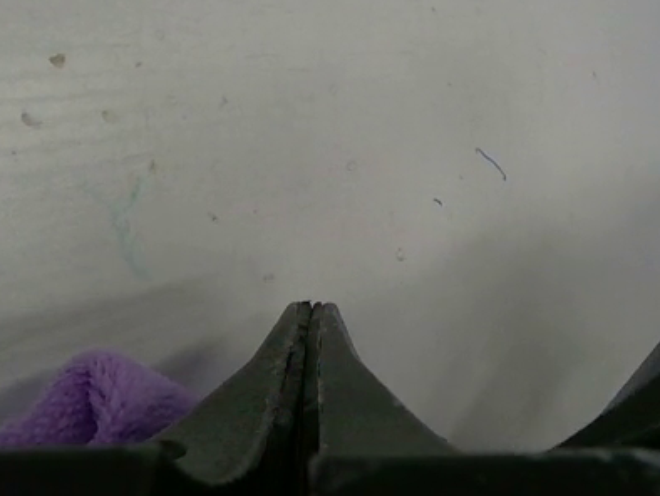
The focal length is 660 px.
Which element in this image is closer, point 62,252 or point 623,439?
point 62,252

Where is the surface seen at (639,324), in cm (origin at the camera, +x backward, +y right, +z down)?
(-36.7, 17.5, 4.3)

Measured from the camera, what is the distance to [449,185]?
0.245m

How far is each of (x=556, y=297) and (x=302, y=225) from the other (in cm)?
15.9

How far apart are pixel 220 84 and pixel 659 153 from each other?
1.148ft

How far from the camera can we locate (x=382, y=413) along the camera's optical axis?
0.285ft

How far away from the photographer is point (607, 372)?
13.01 inches

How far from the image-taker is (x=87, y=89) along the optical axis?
147mm

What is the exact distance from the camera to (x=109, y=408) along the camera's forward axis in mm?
111

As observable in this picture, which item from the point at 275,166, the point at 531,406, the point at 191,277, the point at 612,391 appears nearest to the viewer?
the point at 191,277

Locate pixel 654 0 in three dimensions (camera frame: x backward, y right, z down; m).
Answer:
(-0.448, 0.233, -0.177)

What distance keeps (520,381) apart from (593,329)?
3.08 inches

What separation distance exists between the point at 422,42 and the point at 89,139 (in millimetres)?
141

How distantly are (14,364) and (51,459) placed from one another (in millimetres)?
110

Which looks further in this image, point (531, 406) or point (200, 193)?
point (531, 406)

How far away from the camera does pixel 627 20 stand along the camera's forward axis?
40.4 centimetres

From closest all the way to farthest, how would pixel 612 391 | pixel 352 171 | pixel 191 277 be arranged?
1. pixel 191 277
2. pixel 352 171
3. pixel 612 391

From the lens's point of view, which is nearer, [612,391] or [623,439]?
[623,439]

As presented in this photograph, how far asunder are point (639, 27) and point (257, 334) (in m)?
0.372

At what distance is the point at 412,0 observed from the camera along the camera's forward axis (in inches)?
9.44

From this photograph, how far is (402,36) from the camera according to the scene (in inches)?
9.19

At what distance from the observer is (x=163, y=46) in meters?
0.162

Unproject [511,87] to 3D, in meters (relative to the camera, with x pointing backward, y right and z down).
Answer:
(-0.287, 0.082, -0.072)
